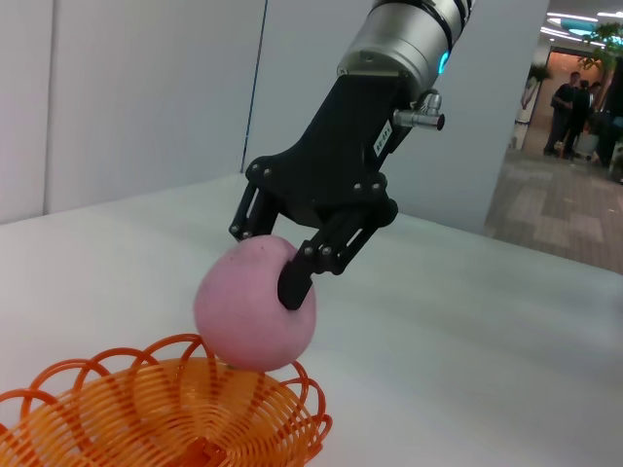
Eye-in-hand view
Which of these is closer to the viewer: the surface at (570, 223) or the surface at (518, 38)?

the surface at (518, 38)

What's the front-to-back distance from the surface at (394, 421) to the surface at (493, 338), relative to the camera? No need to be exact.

134 millimeters

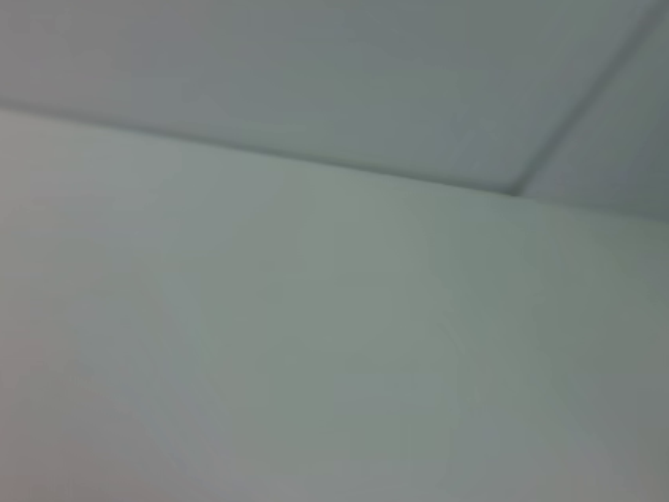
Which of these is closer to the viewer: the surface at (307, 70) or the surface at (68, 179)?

the surface at (68, 179)

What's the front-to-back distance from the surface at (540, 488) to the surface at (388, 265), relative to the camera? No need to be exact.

74 millimeters

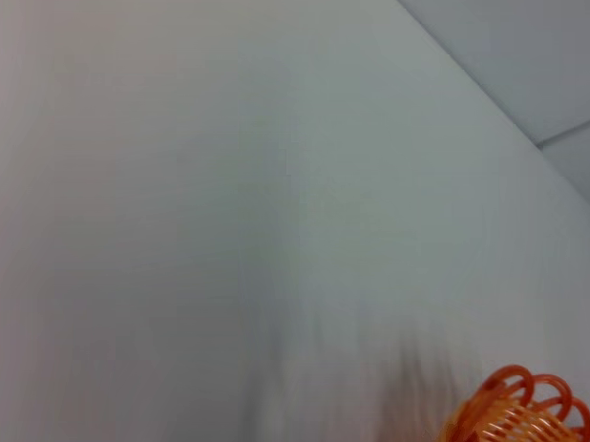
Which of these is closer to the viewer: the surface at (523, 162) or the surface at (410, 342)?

the surface at (410, 342)

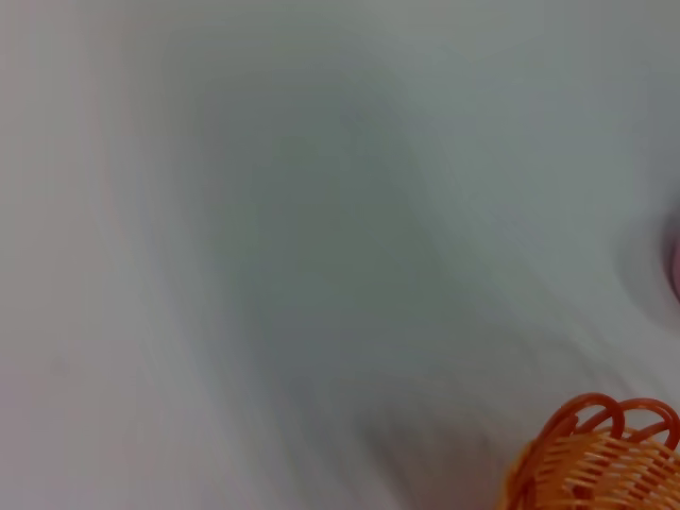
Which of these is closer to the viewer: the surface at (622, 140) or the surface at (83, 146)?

the surface at (83, 146)

